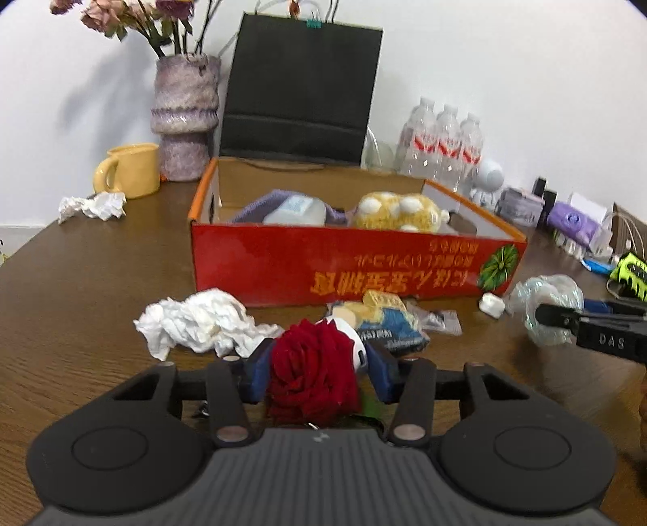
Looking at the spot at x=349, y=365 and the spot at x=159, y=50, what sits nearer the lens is the spot at x=349, y=365.
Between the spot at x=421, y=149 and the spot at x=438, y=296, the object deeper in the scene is the spot at x=421, y=149.
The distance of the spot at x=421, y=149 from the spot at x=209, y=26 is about 52.0 centimeters.
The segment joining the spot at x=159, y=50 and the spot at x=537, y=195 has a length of 98.0 centimeters.
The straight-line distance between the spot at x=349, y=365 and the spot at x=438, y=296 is 17.5 centimeters.
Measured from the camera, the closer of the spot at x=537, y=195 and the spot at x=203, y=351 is the spot at x=203, y=351.
